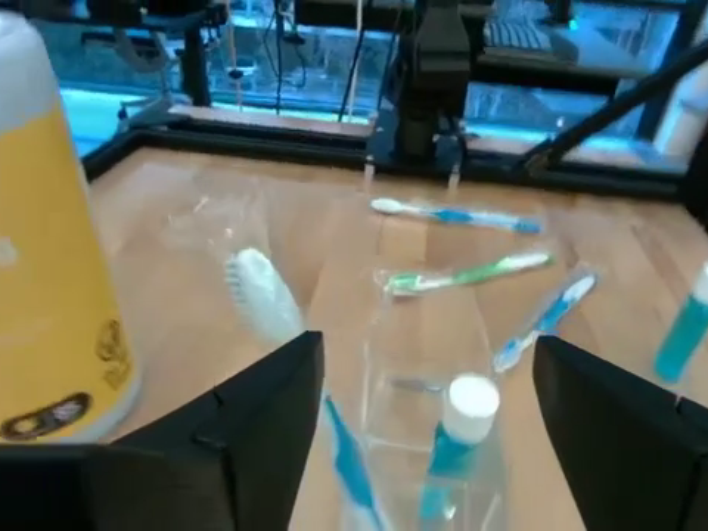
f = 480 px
Q1. For the white cap at (472, 396) and the toothbrush at (406, 282) to be equally far from the camera by moving only the toothbrush at (406, 282), should the toothbrush at (406, 282) go away from the camera or toward the camera?
A1. toward the camera

Q2. Starting a slow downward pan at the top of the picture, which would a viewer see before the other: the white cap at (472, 396) or the toothbrush at (406, 282)?
A2. the toothbrush

Q3. Where should a robot be, right or left of the white cap at (472, 396), to pull it away from the side edge of the picture it's nearest?
A3. left

Q4. Suppose a lens blur is added that grows stronger with distance from the camera. Which of the white cap at (472, 396) or the toothbrush at (406, 282) would be less blurred?
A4. the white cap

